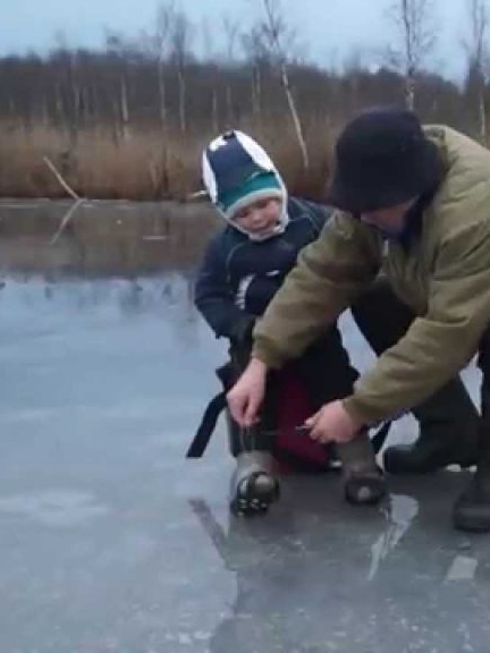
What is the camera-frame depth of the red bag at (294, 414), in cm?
316.2
